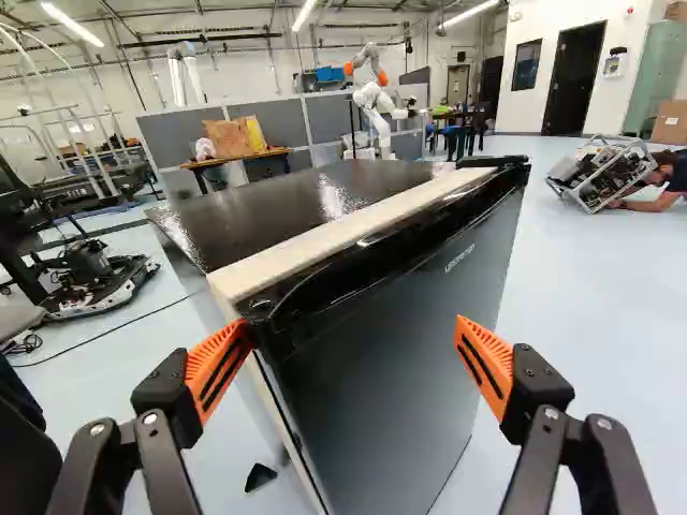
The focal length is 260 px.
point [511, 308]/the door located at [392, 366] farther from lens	Point [511, 308].
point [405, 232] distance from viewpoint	22.7 centimeters.
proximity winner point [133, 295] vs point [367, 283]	Point [367, 283].
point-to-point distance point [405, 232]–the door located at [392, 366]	13.3 centimeters.
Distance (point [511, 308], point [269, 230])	130.8 centimeters.
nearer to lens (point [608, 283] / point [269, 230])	Point [269, 230].
